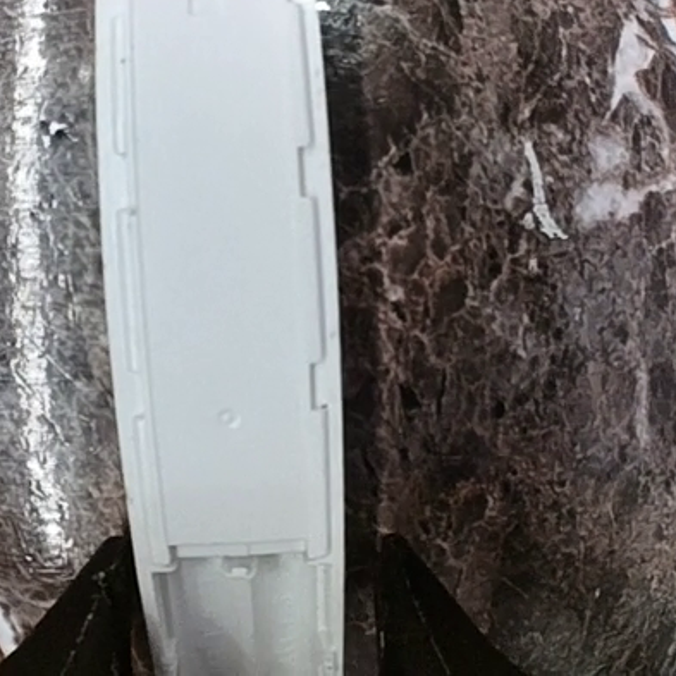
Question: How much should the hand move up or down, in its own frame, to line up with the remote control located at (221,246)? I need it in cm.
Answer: 5.9 cm up

